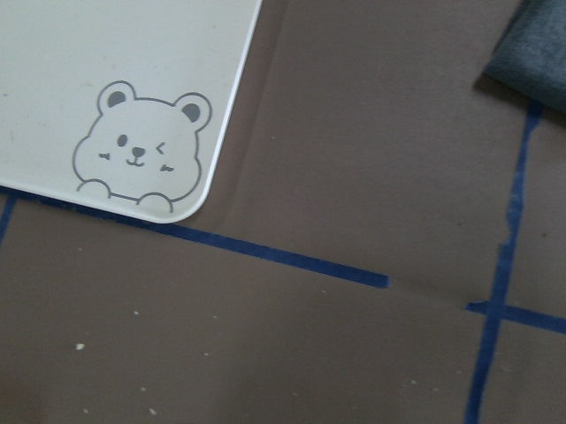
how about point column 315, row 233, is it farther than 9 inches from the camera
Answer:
Yes
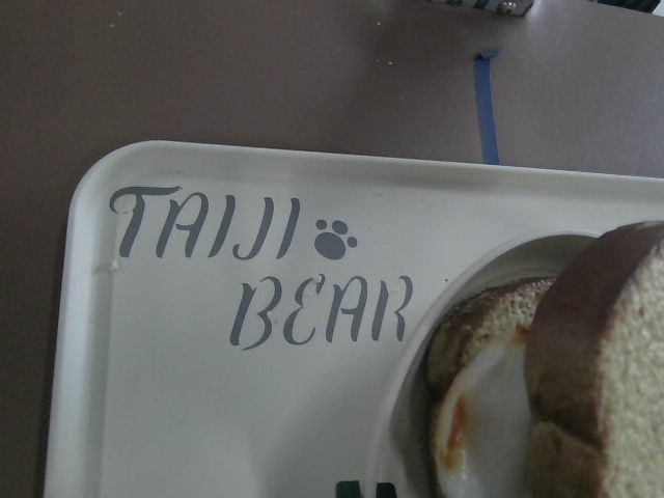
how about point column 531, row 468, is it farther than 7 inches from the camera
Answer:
No
